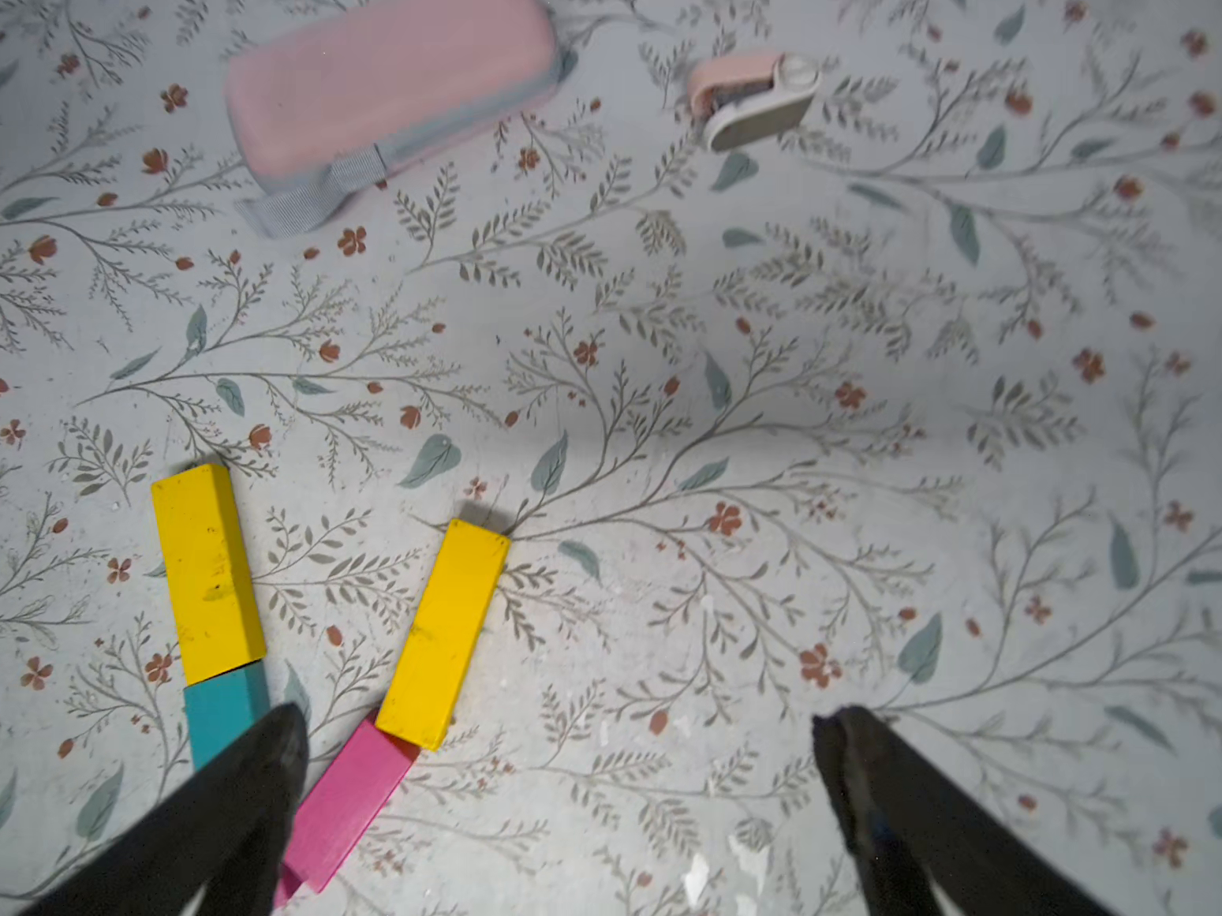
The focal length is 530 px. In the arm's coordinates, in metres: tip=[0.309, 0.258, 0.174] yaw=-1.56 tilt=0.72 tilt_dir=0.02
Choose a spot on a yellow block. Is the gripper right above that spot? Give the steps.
Yellow block: at (469, 562)
Where the gripper would land: (584, 639)
Error right in the picture ~ -0.054 m
Error up in the picture ~ 0.033 m
Picture right, in the arm's axes = (cos(yaw), sin(yaw)) = (cos(-1.56), sin(-1.56)) = (0.011, -1.000)
Picture up, in the arm's axes = (-sin(yaw), cos(yaw)) = (1.000, 0.011)
Move = error right * picture right + error up * picture up = -0.054 * (0.011, -1.000) + 0.033 * (1.000, 0.011) = (0.032, 0.054) m
Target = tip + move = (0.309, 0.258) + (0.032, 0.054) = (0.341, 0.312) m
Distance to move = sqrt(0.032**2 + 0.054**2) = 0.063 m
Lined up (within 0.02 m)? 0.063 >= 0.02, so no
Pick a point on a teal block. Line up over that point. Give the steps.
Teal block: at (227, 701)
Where the gripper would land: (584, 639)
Error right in the picture ~ -0.159 m
Error up in the picture ~ -0.023 m
Picture right, in the arm's axes = (cos(yaw), sin(yaw)) = (cos(-1.56), sin(-1.56)) = (0.011, -1.000)
Picture up, in the arm's axes = (-sin(yaw), cos(yaw)) = (1.000, 0.011)
Move = error right * picture right + error up * picture up = -0.159 * (0.011, -1.000) + (-0.023) * (1.000, 0.011) = (-0.025, 0.159) m
Target = tip + move = (0.309, 0.258) + (-0.025, 0.159) = (0.284, 0.417) m
Distance to move = sqrt((-0.025)**2 + 0.159**2) = 0.161 m
Already lined up (within 0.02 m)? 0.161 >= 0.02, so no
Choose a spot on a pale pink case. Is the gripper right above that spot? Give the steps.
Pale pink case: at (380, 82)
Where the gripper would land: (584, 639)
Error right in the picture ~ -0.104 m
Error up in the picture ~ 0.255 m
Picture right, in the arm's axes = (cos(yaw), sin(yaw)) = (cos(-1.56), sin(-1.56)) = (0.011, -1.000)
Picture up, in the arm's axes = (-sin(yaw), cos(yaw)) = (1.000, 0.011)
Move = error right * picture right + error up * picture up = -0.104 * (0.011, -1.000) + 0.255 * (1.000, 0.011) = (0.254, 0.107) m
Target = tip + move = (0.309, 0.258) + (0.254, 0.107) = (0.563, 0.365) m
Distance to move = sqrt(0.254**2 + 0.107**2) = 0.276 m
Lined up (within 0.02 m)? 0.276 >= 0.02, so no
